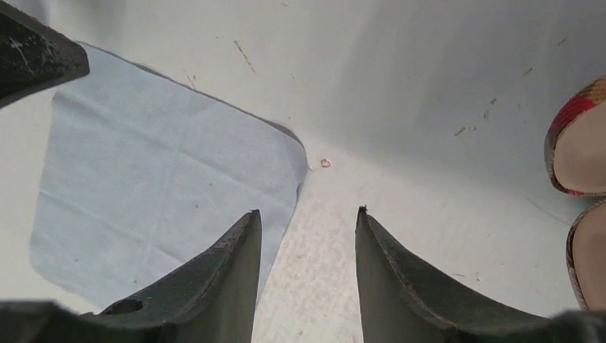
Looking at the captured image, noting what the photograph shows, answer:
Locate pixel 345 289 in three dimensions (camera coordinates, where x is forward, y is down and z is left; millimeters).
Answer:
(199, 54, -20)

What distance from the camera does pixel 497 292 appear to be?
0.588 ft

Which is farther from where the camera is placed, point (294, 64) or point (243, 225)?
point (294, 64)

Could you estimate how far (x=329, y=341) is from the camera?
0.208 metres

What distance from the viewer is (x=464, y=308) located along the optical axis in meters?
0.071

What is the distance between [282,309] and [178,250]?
61mm

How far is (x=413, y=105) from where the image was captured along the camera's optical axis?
17.1cm

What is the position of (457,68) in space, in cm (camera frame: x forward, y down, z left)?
(16.3, -3.9, -5.9)

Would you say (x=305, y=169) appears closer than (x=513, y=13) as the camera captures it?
No

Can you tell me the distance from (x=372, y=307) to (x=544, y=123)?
0.342 ft

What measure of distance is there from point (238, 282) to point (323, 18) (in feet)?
0.385

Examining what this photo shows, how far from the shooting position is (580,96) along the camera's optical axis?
4.59 inches

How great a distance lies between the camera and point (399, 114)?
6.84 inches

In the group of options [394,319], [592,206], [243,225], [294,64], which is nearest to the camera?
[394,319]

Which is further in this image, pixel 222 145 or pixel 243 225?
pixel 222 145

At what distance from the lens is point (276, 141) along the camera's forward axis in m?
0.192

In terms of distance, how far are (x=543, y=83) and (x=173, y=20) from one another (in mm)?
154

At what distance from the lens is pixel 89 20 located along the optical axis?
0.671 feet

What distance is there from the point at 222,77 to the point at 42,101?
4.07 inches

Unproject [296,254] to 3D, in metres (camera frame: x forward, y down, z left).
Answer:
(0.202, 0.039, 0.003)

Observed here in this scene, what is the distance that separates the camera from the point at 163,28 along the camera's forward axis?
195 mm

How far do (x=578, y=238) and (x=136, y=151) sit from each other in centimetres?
19.4

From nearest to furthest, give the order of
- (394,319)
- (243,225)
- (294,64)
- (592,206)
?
(394,319) → (243,225) → (592,206) → (294,64)
